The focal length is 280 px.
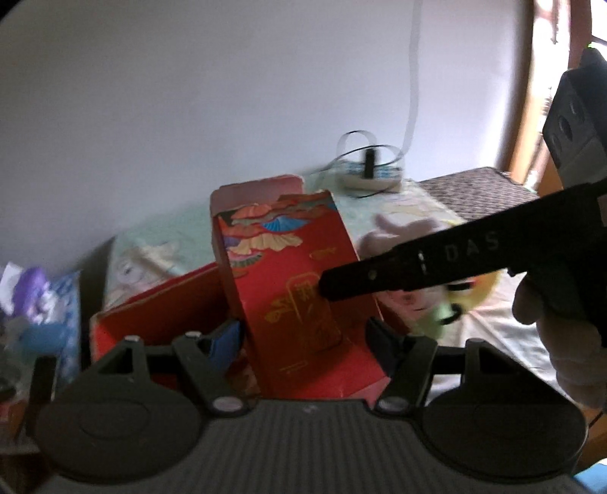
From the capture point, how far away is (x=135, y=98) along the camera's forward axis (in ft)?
1.457

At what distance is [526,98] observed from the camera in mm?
941

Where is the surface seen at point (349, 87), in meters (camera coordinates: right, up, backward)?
(0.097, 0.432, -0.655)

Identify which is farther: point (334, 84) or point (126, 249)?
point (334, 84)

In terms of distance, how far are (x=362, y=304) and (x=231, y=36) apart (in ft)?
2.007

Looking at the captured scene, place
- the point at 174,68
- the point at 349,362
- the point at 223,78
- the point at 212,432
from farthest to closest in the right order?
the point at 223,78 → the point at 174,68 → the point at 349,362 → the point at 212,432

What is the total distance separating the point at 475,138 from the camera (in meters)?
0.992

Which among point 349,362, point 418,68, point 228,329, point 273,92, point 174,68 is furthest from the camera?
point 418,68

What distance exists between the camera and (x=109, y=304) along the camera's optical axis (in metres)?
0.419

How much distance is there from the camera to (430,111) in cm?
81.4

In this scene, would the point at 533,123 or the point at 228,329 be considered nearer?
the point at 228,329

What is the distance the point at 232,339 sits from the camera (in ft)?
0.398

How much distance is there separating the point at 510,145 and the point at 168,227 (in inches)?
61.85

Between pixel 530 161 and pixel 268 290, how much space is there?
169.6 centimetres

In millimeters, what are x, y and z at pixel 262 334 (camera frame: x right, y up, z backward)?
(-25, -42, -136)

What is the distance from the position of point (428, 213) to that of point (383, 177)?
0.149m

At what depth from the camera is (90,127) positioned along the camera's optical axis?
1.380 ft

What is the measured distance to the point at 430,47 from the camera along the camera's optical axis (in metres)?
0.659

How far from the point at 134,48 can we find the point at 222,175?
0.388 metres

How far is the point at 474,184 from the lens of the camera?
1.027 m

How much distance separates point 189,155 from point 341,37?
0.476 m

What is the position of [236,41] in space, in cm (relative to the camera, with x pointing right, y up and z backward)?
(-16.5, 45.4, -47.1)
